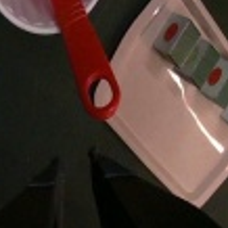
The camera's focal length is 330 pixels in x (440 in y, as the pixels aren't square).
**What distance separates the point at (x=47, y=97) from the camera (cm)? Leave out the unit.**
36.6

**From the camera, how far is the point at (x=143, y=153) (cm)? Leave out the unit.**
42.2

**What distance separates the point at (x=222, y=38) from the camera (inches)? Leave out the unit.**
16.1

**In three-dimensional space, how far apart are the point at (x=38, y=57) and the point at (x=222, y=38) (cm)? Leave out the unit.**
21.9

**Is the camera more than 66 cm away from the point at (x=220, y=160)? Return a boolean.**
false

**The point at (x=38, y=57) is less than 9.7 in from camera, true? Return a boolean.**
false

